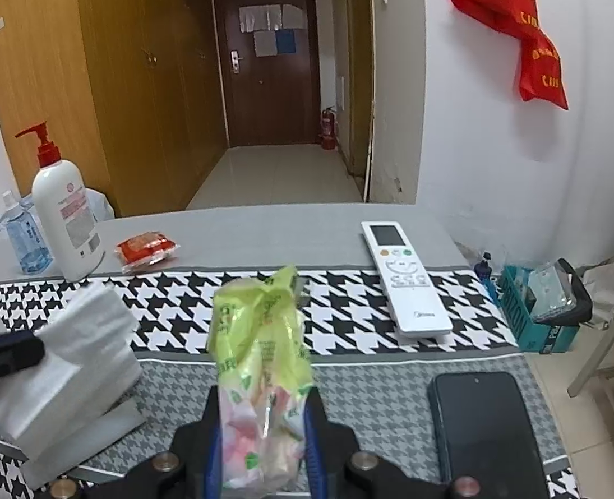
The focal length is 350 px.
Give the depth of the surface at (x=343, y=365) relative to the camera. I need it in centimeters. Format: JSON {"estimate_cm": 25.5}
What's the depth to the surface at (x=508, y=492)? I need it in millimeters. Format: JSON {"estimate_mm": 146}
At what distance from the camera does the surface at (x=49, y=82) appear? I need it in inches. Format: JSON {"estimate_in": 41.2}
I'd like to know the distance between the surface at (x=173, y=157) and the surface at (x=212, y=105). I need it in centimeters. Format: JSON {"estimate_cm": 130.3}
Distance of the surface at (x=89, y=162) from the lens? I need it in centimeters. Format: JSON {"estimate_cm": 127.2}
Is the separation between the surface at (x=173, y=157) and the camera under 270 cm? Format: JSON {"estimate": true}
